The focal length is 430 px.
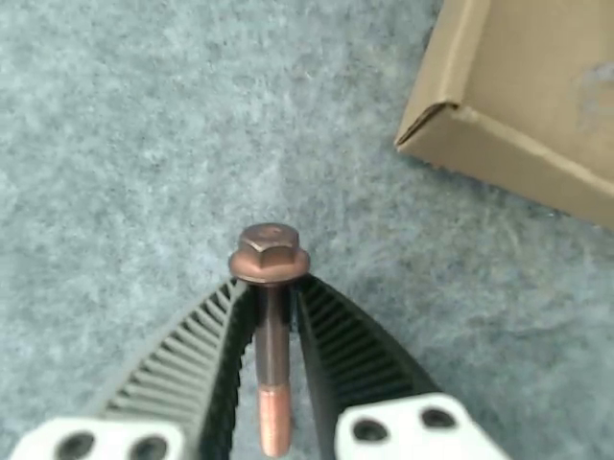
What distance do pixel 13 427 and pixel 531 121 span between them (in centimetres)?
19.7

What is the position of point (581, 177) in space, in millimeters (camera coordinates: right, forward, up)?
(66, 105, 13)

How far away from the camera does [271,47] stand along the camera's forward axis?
15.0cm

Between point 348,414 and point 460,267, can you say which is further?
point 460,267

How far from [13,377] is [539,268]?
17.6 centimetres

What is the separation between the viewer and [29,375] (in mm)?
142

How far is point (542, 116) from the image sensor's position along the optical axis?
0.468 feet

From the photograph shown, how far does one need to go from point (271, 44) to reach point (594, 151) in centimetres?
11.3

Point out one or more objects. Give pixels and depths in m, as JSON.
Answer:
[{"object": "copper bolt", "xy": [271, 254], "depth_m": 0.108}, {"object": "carpet", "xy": [115, 144], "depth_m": 0.148}]

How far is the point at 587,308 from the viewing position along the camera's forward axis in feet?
0.456

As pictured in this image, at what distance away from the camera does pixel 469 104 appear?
0.143 meters

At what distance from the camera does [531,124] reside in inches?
5.60

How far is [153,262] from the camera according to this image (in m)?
0.144

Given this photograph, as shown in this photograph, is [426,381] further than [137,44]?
No

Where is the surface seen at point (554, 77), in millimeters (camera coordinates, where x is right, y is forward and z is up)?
(81, 144, 51)

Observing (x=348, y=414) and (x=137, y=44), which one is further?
(x=137, y=44)

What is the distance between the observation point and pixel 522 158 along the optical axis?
0.358ft
